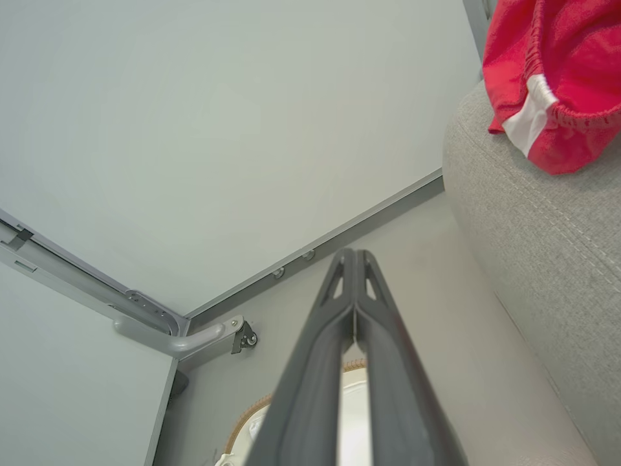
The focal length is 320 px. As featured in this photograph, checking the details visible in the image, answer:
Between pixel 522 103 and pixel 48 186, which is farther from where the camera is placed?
pixel 48 186

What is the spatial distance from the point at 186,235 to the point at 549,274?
715 mm

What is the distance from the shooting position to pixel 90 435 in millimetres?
590

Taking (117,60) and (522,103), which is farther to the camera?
(117,60)

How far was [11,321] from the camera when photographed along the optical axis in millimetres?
580

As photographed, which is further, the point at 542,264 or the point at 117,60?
the point at 117,60

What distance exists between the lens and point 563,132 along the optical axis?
17.1 centimetres

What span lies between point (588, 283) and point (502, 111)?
0.406ft

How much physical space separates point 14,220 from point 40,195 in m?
0.09

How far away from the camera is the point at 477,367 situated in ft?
1.49

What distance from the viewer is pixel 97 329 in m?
0.70

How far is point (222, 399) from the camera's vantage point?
2.460ft

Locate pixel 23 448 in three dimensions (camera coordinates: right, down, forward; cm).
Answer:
(-44.9, 33.7, 50.7)

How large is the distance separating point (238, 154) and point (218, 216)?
16.0cm

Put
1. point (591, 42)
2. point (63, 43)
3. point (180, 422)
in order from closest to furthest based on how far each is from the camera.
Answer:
1. point (591, 42)
2. point (63, 43)
3. point (180, 422)

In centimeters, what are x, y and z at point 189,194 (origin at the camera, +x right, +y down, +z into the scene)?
(-25.3, -8.1, 69.4)

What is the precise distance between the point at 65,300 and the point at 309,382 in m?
0.79

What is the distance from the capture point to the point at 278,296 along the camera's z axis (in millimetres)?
863

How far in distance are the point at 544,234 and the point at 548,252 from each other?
0.042 ft

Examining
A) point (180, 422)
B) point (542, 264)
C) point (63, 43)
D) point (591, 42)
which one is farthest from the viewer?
point (180, 422)

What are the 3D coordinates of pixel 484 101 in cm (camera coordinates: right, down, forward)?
(17.7, -13.4, 30.5)

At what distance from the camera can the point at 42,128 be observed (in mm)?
587

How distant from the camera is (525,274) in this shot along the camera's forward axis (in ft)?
0.74
